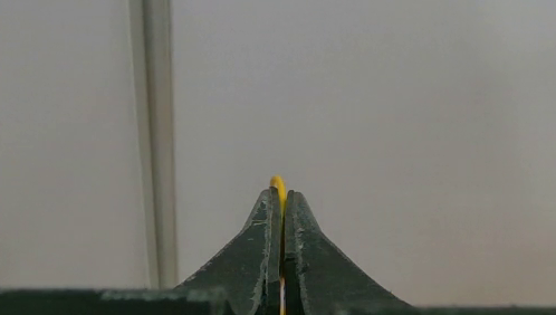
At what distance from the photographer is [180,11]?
0.427 meters

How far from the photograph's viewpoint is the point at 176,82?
466 millimetres

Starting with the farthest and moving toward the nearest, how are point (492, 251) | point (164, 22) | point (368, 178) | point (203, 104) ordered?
point (492, 251) → point (368, 178) → point (203, 104) → point (164, 22)

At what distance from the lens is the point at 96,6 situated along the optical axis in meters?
0.398

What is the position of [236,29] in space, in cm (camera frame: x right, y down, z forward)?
(-3.8, -11.6, 43.6)

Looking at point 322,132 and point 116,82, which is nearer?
point 116,82

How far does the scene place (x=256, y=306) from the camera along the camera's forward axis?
70 millimetres

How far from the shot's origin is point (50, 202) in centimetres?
51.2

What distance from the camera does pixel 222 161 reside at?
521mm

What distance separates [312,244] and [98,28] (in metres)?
0.369

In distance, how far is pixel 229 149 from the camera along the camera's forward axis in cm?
51.2

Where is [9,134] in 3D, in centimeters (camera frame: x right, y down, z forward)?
(-25.7, -2.2, 46.3)

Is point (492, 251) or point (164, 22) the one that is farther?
point (492, 251)

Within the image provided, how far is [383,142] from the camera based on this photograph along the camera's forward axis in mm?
505

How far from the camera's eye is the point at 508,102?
47.6 cm

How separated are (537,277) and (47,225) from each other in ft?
1.982

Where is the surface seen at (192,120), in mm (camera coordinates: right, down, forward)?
(-87, -38, 491)

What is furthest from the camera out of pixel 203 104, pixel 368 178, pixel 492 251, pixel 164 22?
pixel 492 251

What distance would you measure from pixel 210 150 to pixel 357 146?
155 mm

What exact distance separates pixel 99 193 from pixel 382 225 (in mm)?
319

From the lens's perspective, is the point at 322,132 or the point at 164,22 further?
the point at 322,132

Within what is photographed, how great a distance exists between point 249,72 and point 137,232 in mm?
224

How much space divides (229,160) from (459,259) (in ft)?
1.048
